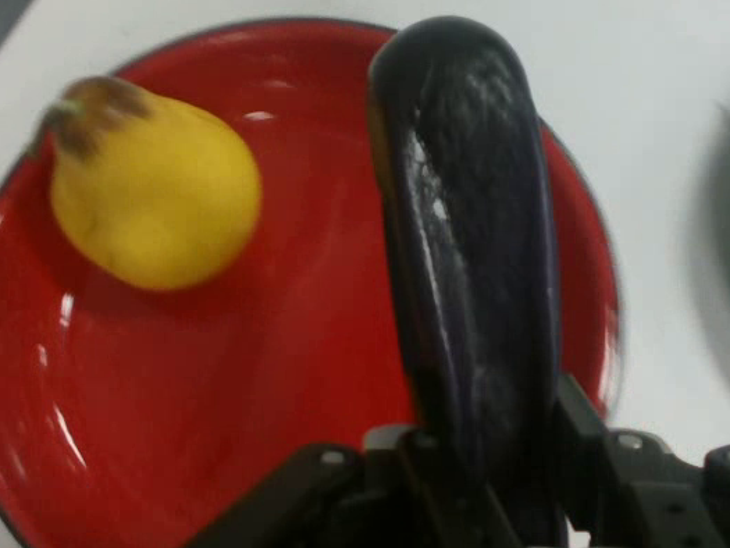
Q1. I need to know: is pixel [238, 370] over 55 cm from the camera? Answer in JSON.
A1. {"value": false}

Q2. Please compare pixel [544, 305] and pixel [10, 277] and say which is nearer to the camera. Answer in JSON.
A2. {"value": "pixel [544, 305]"}

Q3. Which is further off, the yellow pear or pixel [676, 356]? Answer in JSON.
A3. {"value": "pixel [676, 356]"}

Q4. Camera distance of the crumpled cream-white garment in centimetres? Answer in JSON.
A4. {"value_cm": null}

